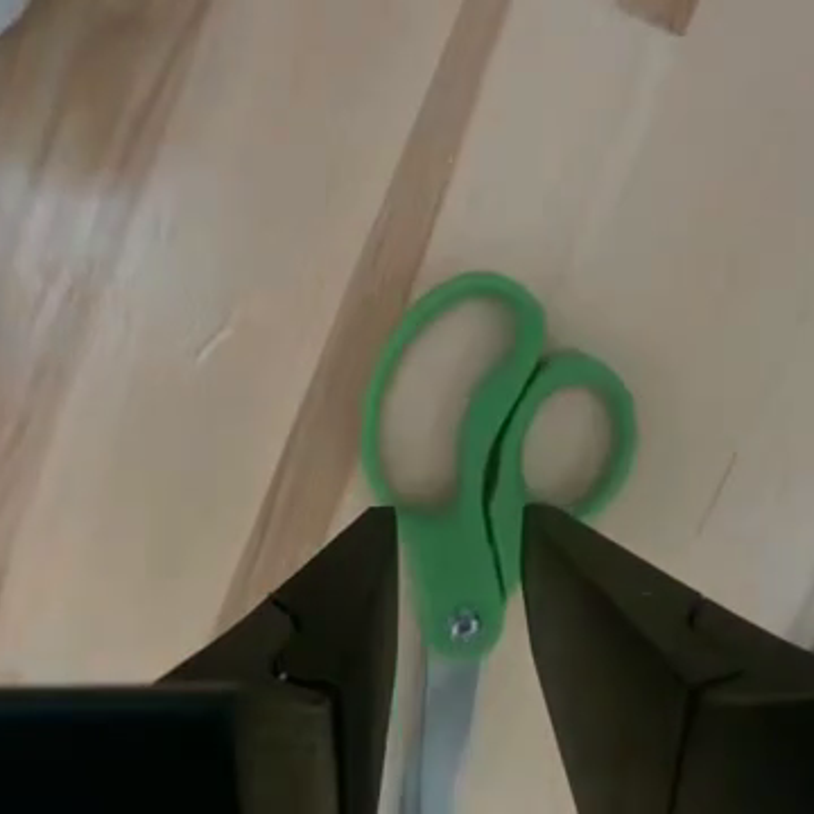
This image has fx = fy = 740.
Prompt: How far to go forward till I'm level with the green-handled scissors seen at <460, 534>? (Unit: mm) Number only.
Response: 41

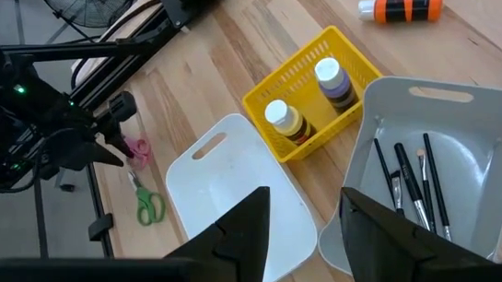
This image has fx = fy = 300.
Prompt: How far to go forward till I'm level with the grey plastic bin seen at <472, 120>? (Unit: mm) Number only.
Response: 204

